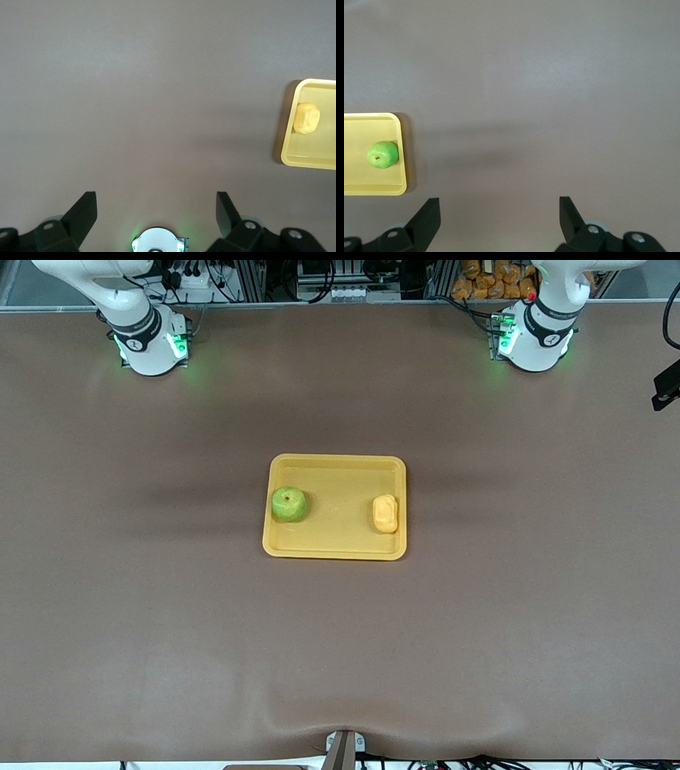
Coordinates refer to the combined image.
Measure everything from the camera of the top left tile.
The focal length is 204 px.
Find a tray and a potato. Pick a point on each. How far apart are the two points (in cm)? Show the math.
Tray: pixel (310, 159), depth ≈ 62.8 cm
Potato: pixel (306, 118), depth ≈ 57.0 cm
Offset across the image ≈ 13.6 cm
Depth offset = 62.8 - 57.0 = 5.8 cm
Straight-line distance = √(offset across the image² + depth offset²) = √(13.6² + 5.8²) = 14.8 cm
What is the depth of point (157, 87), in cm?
60.6
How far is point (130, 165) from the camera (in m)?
0.665
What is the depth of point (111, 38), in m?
0.580
